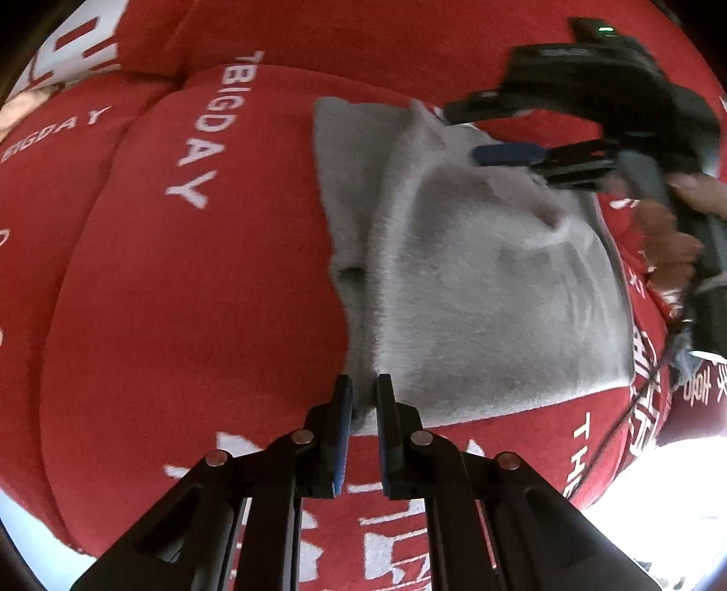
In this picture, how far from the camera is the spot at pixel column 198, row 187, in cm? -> The camera is 14.8 cm from the spot at pixel column 198, row 187.
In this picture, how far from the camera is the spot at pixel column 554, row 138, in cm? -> The camera is 23.9 cm from the spot at pixel column 554, row 138.
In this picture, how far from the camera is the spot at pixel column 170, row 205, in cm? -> The camera is 14.0 cm from the spot at pixel column 170, row 205.
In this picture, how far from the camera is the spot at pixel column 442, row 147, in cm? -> The camera is 21.4 cm from the spot at pixel column 442, row 147.
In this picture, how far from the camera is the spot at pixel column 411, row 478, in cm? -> The camera is 6.7 cm from the spot at pixel column 411, row 478.
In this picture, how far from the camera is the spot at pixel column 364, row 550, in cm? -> The camera is 12.8 cm from the spot at pixel column 364, row 550.
